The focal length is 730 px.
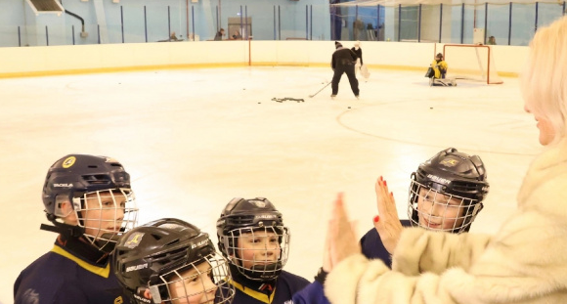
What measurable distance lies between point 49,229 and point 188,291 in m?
0.79

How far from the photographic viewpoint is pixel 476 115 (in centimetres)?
1237

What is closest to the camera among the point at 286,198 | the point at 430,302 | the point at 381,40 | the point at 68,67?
the point at 430,302

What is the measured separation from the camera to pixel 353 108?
1372 cm

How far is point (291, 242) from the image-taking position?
5.29 meters

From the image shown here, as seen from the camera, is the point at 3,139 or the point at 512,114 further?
the point at 512,114

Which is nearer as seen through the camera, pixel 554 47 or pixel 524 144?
pixel 554 47

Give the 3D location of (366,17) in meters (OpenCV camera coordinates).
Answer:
(3.15, -5.13, 27.88)

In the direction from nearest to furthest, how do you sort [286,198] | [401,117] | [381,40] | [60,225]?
[60,225]
[286,198]
[401,117]
[381,40]

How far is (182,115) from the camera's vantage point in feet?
41.6

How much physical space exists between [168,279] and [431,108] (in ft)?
40.4

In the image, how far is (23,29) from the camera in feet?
76.2

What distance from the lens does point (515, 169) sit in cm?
787

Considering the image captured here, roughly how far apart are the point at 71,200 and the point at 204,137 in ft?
26.3

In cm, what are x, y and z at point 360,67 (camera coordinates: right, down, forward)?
(190, -208, 1809)

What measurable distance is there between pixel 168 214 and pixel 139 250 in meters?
4.52

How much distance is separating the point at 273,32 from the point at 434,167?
2954 centimetres

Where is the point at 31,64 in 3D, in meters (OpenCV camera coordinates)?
(-7.11, -2.48, 21.30)

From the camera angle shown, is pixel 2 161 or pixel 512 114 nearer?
pixel 2 161

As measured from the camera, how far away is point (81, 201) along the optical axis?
240 centimetres

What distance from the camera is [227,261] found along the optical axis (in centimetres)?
219

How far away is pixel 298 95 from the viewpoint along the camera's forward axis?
1604 centimetres

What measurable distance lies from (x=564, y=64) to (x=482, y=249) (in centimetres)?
46
